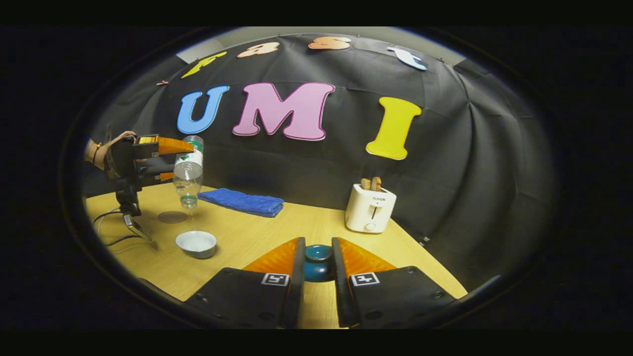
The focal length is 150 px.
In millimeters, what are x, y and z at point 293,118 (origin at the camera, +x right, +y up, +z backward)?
(-82, 290, -474)

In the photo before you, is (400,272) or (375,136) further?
(375,136)

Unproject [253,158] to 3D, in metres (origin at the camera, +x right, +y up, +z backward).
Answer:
(-0.246, 0.137, -0.538)

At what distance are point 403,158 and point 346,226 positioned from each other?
36.6 centimetres

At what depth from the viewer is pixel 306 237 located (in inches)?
14.47

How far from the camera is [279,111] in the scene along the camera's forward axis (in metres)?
0.46

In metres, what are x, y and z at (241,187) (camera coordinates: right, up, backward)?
(-0.326, 0.011, -0.585)

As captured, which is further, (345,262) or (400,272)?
(345,262)

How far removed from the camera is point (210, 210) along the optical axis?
1.266ft

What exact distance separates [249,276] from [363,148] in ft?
1.76

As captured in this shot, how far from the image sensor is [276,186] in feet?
1.90

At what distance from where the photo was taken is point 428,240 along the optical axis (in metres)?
0.51

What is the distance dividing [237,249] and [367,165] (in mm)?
509

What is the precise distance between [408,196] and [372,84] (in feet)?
1.78

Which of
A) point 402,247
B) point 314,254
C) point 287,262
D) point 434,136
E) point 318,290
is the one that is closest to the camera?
point 287,262

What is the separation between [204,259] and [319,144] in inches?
20.39

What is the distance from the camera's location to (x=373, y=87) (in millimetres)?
402

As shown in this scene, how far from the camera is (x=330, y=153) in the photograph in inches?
20.49

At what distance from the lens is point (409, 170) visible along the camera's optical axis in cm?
50.6

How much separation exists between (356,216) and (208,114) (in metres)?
0.78

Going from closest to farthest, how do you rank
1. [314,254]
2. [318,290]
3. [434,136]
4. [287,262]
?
[287,262] → [314,254] → [318,290] → [434,136]

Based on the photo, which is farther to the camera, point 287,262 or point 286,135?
point 286,135

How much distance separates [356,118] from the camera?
464 millimetres
